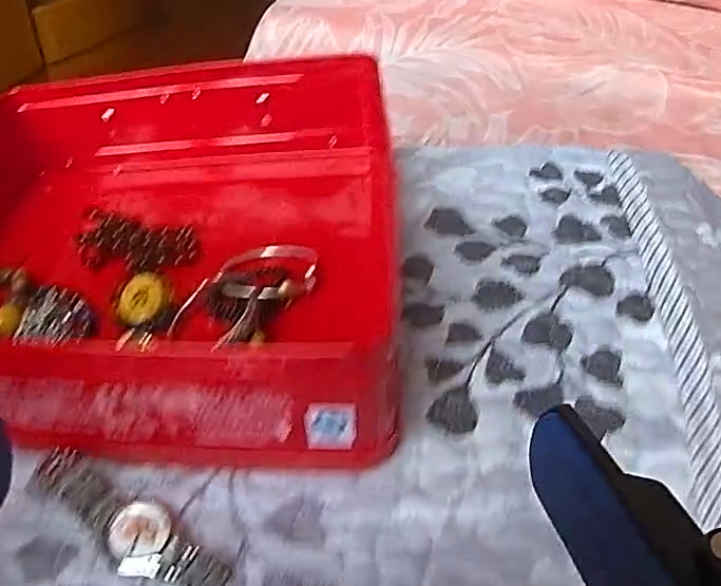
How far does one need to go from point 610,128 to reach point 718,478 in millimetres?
519

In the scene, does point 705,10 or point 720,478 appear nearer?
point 720,478

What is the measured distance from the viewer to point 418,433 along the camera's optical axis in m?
0.251

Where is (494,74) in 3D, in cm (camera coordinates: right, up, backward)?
(15.3, 23.6, -68.0)

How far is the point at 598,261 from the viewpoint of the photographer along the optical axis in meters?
0.318

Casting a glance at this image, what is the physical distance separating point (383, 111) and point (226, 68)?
120mm

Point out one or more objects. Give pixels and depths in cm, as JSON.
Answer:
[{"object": "box", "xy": [113, 407], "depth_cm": 21.5}, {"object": "watch", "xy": [139, 528], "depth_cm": 21.5}]

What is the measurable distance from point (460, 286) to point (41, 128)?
0.954 feet

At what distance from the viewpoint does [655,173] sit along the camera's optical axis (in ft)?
1.227

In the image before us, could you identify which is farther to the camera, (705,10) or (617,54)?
(705,10)

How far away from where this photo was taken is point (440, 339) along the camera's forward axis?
0.944ft

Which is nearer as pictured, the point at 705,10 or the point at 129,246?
the point at 129,246

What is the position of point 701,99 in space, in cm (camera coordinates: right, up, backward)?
(37.7, 19.6, -61.5)

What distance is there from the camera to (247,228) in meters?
0.353

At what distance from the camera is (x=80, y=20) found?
176.2 centimetres

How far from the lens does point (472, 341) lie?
0.938 feet

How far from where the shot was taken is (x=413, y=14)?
2.497ft

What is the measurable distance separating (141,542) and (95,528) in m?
0.023
